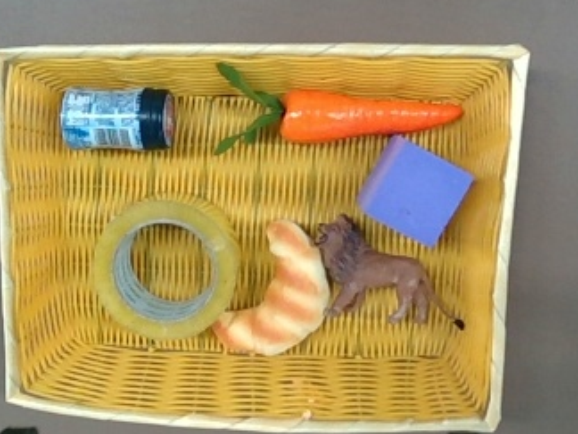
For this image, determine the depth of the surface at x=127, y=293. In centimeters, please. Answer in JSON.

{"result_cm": 55.2}

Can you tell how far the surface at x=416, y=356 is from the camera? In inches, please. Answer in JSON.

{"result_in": 23.0}

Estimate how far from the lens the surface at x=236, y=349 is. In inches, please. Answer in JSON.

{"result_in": 22.8}

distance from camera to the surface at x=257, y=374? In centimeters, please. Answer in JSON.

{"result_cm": 57.5}

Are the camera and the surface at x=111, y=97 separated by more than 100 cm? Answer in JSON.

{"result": false}

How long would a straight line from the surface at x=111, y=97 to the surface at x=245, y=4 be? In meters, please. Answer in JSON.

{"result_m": 0.130}

